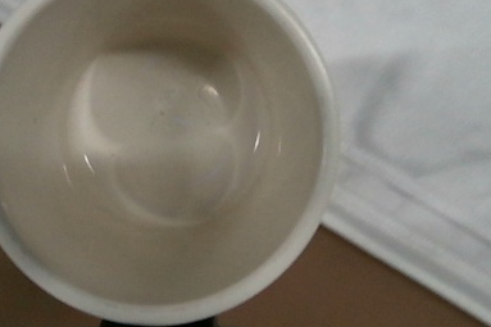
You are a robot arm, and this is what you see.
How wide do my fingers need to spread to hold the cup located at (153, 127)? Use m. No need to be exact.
0.09
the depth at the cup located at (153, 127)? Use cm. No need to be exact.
17
